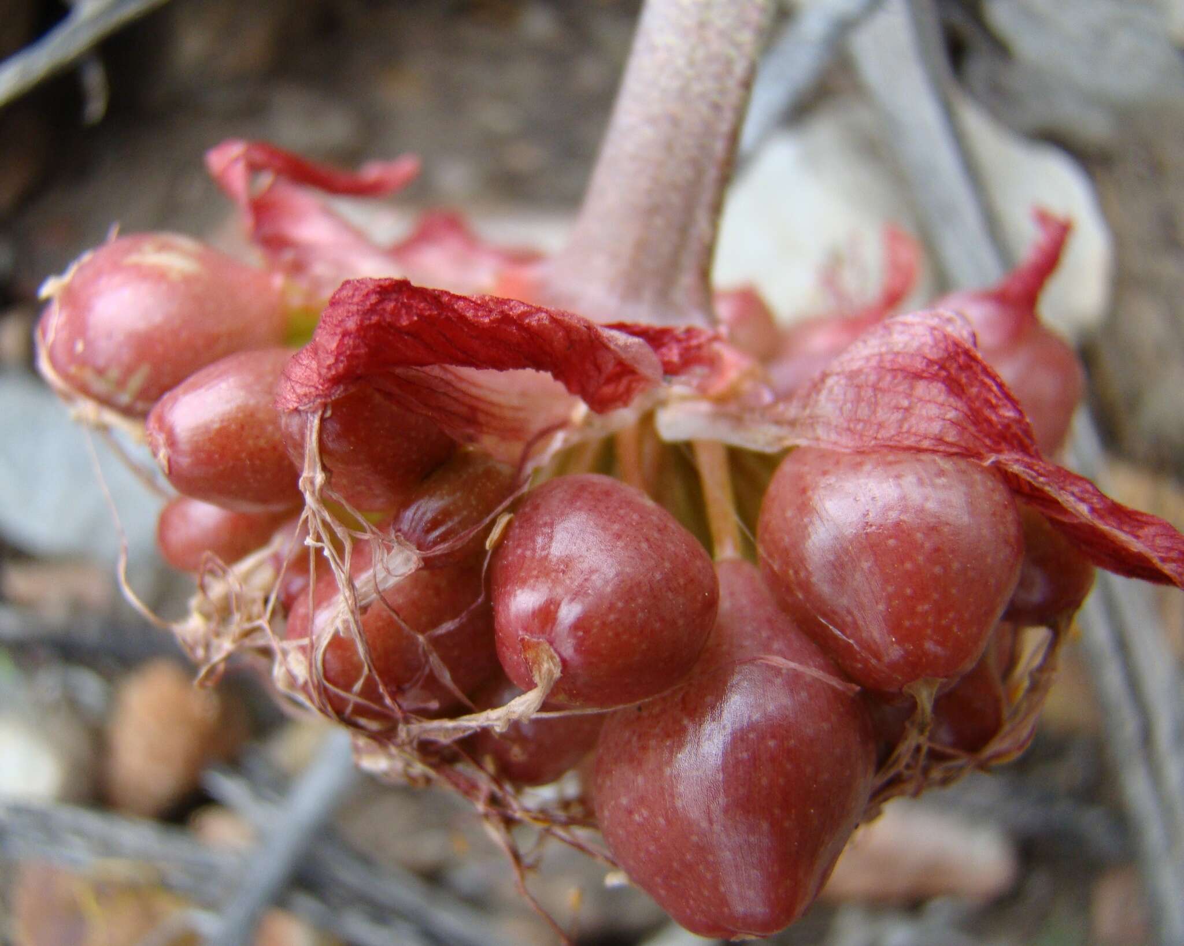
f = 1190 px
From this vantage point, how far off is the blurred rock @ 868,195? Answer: 79 mm
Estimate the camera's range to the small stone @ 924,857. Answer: 82 mm
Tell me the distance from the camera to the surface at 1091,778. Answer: 82 mm
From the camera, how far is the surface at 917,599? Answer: 34 mm
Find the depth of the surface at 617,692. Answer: 34 mm
